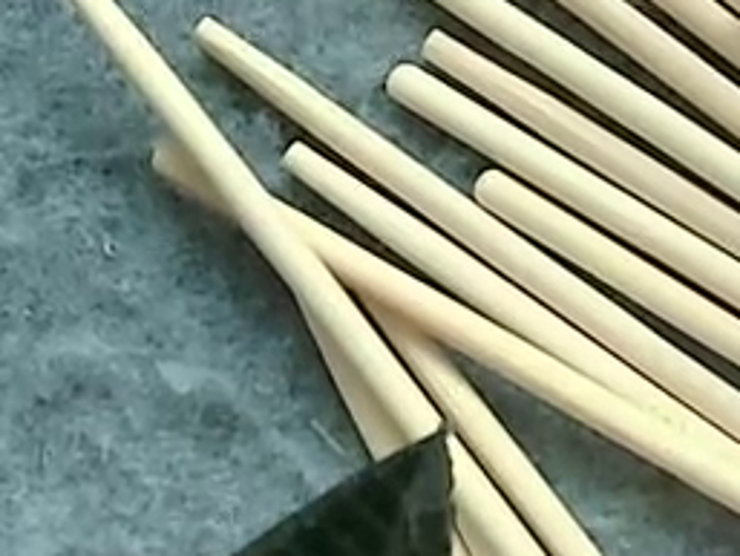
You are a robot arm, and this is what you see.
1. What's the distance from my viewpoint to point (413, 110)? Use cm. No need to be exact. Don't use digits.
Nineteen centimetres.
2. What's the range from the camera to point (119, 18)? Use cm. No need to be exact. Don't use digits.
Nineteen centimetres.
3. Where along the depth axis is point (70, 246), counting from the camera? Use cm. No need to be exact. Don't use digits.
Nineteen centimetres.
4. Please tell me the depth of point (571, 90) as seen from the camera. Use cm. No need to be exact. Don't use digits.
Eighteen centimetres.
5. What depth would a depth sensor at the camera report for point (447, 332)? Use cm. No need to be exact. Don't use digits.
Eighteen centimetres.
6. Let me know the depth of point (706, 15). Use cm. No need to be exact. Don't use digits.
Eighteen centimetres.
7. Depth reading at point (407, 254)? Use cm. No need to be exact. Don't use digits.
Eighteen centimetres.
